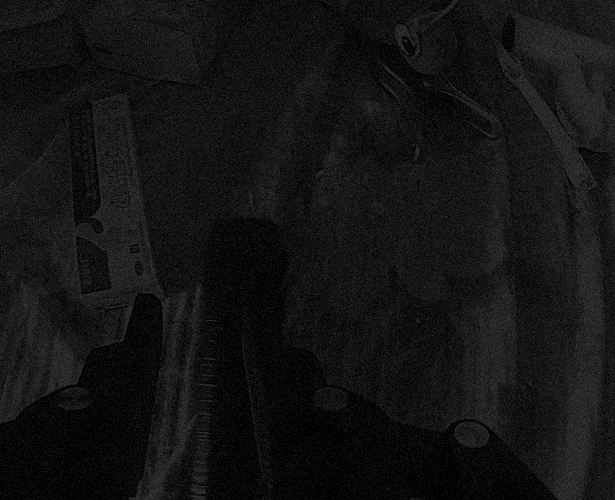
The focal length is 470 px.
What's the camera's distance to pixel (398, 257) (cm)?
25.5 centimetres
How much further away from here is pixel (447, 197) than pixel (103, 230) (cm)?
5.6 centimetres
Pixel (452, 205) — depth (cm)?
27.3 centimetres
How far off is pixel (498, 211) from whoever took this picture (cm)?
27.0 centimetres
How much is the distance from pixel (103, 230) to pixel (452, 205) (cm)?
19.7 centimetres
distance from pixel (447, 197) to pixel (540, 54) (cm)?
15.3 centimetres
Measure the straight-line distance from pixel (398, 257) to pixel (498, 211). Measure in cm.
7.4 centimetres
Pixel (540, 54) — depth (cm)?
30.8 centimetres
